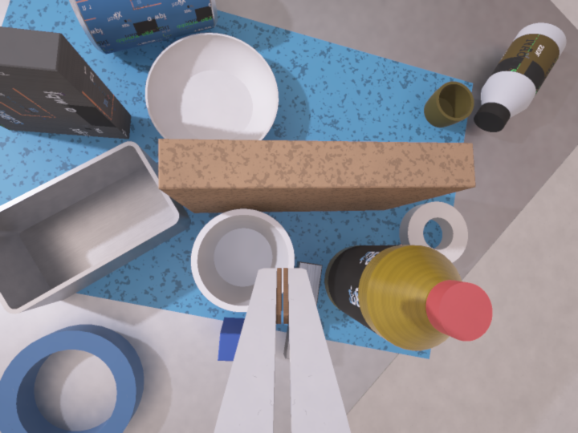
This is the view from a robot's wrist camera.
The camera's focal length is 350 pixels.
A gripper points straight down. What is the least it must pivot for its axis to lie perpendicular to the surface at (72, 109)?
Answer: about 90°
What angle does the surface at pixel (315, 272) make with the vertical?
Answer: about 90°
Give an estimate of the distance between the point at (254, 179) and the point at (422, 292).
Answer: about 116mm
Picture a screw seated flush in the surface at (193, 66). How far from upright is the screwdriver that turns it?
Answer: about 32°
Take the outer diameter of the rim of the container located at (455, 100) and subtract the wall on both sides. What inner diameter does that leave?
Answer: about 35mm
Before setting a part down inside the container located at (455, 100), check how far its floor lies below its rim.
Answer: about 27mm
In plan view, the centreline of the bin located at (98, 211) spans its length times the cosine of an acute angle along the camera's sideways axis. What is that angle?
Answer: about 31°
